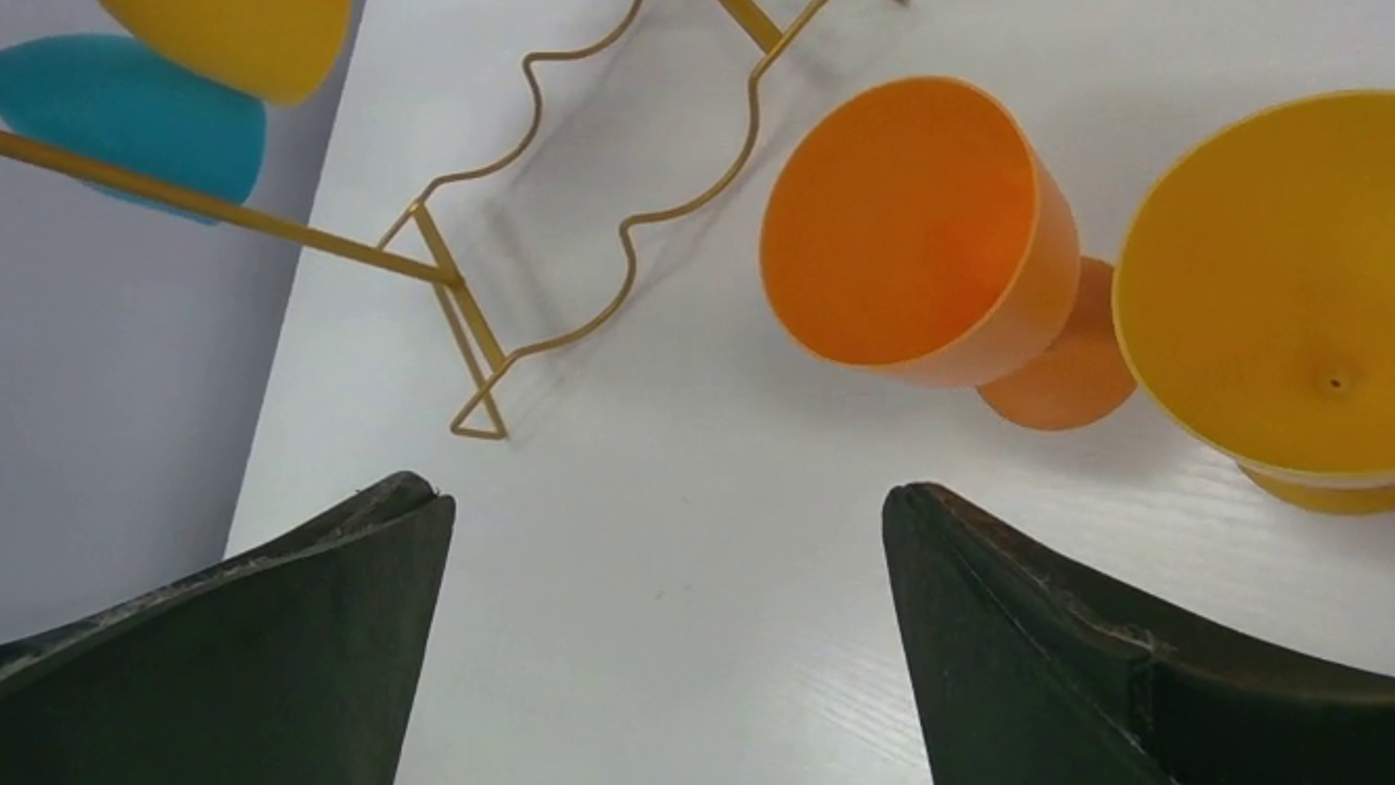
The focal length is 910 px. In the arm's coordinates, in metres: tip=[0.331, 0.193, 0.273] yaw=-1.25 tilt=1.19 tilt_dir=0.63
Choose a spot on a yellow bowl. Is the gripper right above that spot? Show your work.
Yellow bowl: pixel (1341, 298)
Where the gripper would land: (1083, 547)
Error right in the image: about 0.094 m
Error up in the image: about 0.066 m
Image right, in the arm's axes = (cos(yaw), sin(yaw)) = (cos(-1.25), sin(-1.25)) = (0.315, -0.949)
Image up, in the arm's axes = (-sin(yaw), cos(yaw)) = (0.949, 0.315)
Move = error right * image right + error up * image up = 0.094 * (0.315, -0.949) + 0.066 * (0.949, 0.315) = (0.092, -0.068) m
New position = tip + move = (0.331, 0.193) + (0.092, -0.068) = (0.423, 0.125) m
Distance to move = sqrt(0.092^2 + (-0.068)^2) = 0.114 m
Lined up (within 0.02 m)? 0.114 >= 0.02, so no
